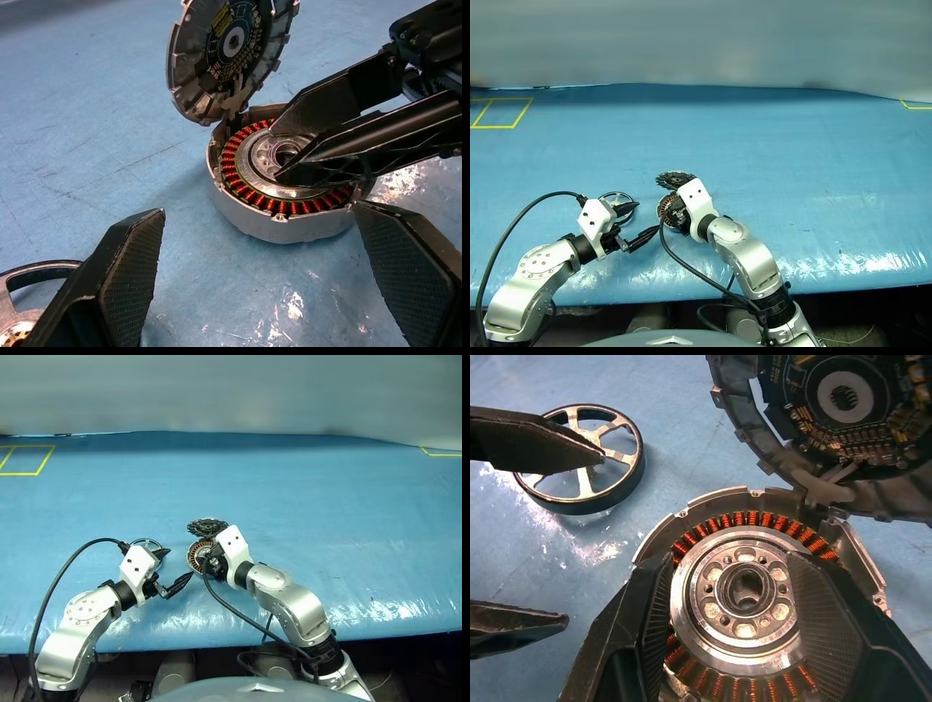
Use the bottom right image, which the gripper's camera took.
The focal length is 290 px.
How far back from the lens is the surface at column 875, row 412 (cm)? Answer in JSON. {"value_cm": 7.7}
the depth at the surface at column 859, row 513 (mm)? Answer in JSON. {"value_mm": 106}
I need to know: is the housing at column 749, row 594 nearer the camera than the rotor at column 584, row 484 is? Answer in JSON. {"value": true}
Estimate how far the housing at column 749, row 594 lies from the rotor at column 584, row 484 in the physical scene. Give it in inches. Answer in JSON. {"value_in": 5.0}
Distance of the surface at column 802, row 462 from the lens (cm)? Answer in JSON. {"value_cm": 10.8}
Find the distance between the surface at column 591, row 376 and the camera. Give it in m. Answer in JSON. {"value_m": 0.292}
